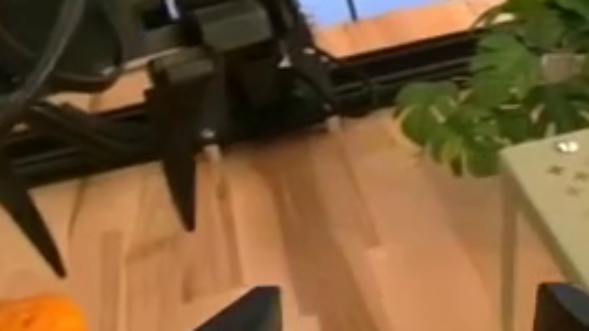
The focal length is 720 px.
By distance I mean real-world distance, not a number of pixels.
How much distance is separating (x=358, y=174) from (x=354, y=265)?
0.337 feet

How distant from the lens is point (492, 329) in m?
0.43

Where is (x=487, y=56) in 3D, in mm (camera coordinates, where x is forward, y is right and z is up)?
(484, 133, 74)

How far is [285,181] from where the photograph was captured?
590 millimetres

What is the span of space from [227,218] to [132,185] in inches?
4.18

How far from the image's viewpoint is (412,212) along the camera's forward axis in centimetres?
53.1

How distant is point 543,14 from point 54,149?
16.80 inches

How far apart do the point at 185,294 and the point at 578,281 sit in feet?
1.01

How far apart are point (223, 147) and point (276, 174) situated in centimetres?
7.0

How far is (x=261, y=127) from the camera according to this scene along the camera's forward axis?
0.64 meters

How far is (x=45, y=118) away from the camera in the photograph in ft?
2.05

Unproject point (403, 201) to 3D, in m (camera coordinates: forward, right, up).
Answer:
(0.543, 0.084, -0.027)

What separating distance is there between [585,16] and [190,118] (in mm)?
298

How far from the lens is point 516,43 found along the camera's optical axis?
485mm

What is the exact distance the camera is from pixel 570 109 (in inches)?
18.82

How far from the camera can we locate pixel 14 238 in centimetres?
59.0

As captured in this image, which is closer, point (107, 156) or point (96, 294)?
point (96, 294)

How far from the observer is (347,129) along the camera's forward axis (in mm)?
633

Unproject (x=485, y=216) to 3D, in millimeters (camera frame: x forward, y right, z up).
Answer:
(512, 139, -37)
